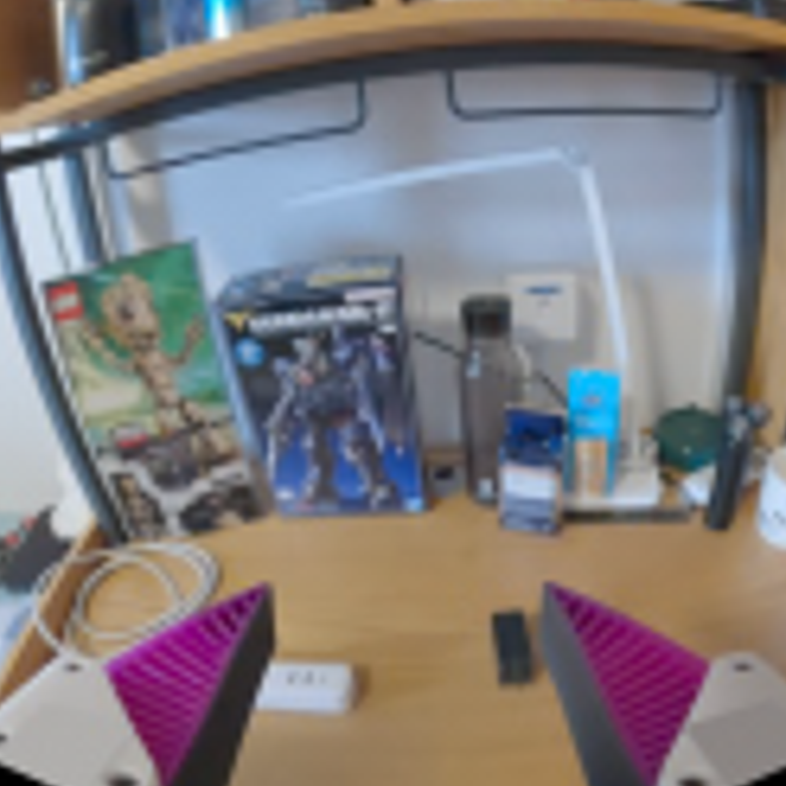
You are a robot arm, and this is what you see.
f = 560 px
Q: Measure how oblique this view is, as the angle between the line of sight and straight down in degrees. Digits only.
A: 62
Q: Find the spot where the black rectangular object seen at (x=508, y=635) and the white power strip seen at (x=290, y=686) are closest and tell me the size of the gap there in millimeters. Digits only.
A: 126
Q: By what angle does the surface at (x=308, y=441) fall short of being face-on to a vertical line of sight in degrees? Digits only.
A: 86
